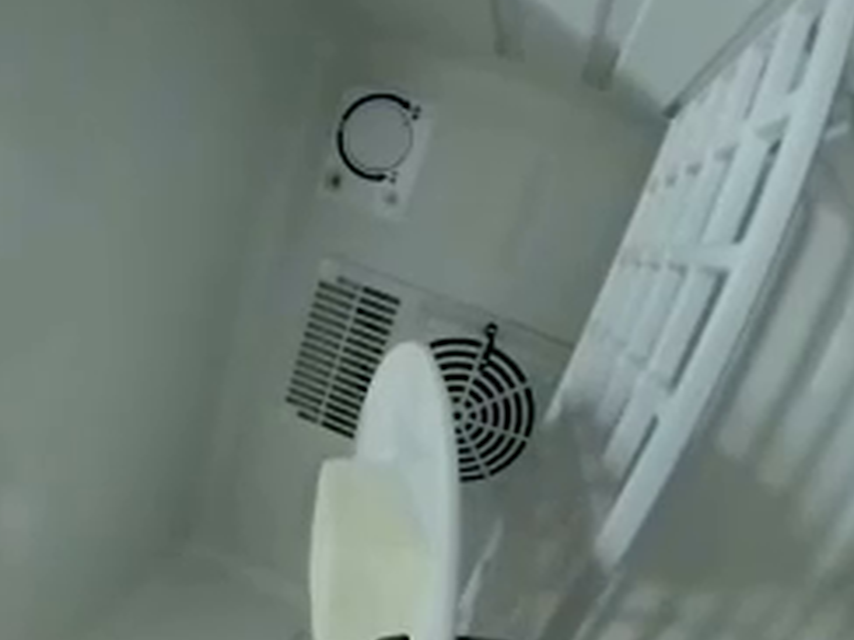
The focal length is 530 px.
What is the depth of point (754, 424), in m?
0.240
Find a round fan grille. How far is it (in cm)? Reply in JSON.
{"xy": [484, 400], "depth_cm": 26.0}
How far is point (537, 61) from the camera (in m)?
0.200
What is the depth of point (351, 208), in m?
0.260
